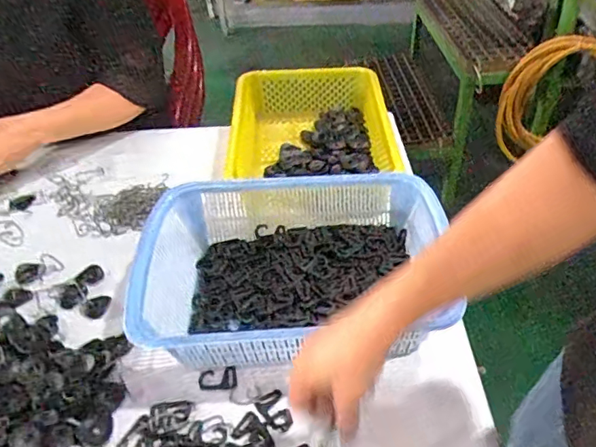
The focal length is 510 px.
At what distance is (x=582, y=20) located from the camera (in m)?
1.263

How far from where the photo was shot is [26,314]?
26.43 inches

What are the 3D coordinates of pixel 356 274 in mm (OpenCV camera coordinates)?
(76, 66, 652)

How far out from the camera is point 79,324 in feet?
2.203

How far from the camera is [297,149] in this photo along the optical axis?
35.16 inches

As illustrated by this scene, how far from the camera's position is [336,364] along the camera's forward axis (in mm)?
374

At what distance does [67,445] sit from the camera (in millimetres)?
539

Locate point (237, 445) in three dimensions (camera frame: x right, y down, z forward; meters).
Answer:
(-0.060, 0.226, 0.529)

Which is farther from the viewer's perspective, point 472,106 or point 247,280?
point 472,106

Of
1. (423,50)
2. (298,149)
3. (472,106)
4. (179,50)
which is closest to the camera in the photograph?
(298,149)

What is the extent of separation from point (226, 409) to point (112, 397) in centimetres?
12.7

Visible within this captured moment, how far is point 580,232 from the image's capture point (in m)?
0.348

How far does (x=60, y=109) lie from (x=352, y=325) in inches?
26.06

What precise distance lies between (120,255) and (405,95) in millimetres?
1117

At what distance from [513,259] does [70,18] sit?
921 mm

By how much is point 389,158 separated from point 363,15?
1.943m

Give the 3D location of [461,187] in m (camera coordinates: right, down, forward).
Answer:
(0.520, -0.116, 1.570)

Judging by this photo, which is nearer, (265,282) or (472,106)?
(265,282)

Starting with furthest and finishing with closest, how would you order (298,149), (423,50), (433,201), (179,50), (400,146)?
1. (423,50)
2. (179,50)
3. (400,146)
4. (298,149)
5. (433,201)

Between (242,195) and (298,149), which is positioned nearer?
(242,195)

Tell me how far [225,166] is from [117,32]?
1.164ft

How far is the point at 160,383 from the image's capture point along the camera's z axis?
23.41 inches

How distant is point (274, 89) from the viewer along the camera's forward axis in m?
0.963
